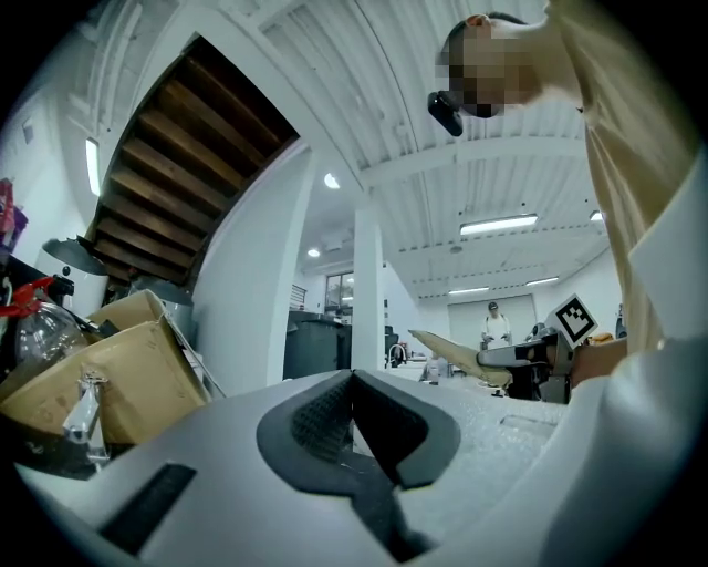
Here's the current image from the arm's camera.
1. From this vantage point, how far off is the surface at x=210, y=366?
3.1 ft
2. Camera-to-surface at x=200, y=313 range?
4.3 ft
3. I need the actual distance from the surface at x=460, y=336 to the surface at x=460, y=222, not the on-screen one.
12.6 ft
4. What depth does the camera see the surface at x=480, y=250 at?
10.0 ft
